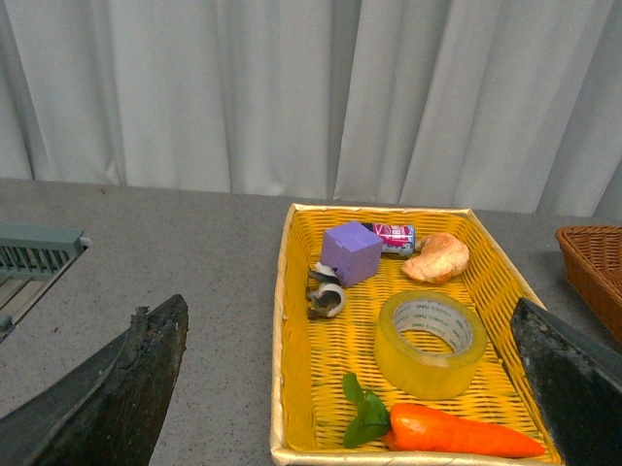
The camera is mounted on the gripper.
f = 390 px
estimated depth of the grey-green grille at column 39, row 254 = 602 millimeters
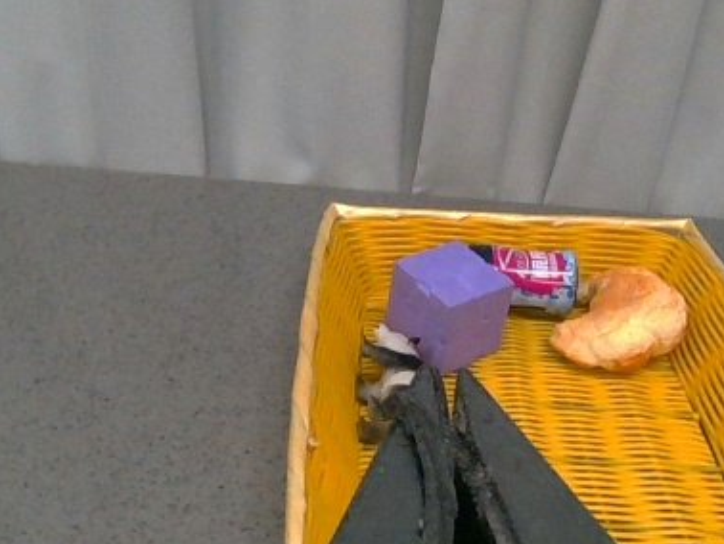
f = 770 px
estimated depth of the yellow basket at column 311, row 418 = 393 millimeters
